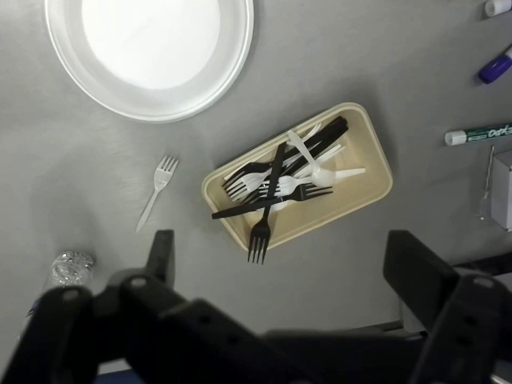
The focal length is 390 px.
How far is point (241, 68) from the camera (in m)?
0.471
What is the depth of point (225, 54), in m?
0.449
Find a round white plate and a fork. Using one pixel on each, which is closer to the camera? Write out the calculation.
Round white plate: pixel (154, 79), depth ≈ 47.2 cm
Fork: pixel (166, 168), depth ≈ 54.2 cm
Depths: 47.2 < 54.2
Answer: round white plate
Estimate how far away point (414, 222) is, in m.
0.603
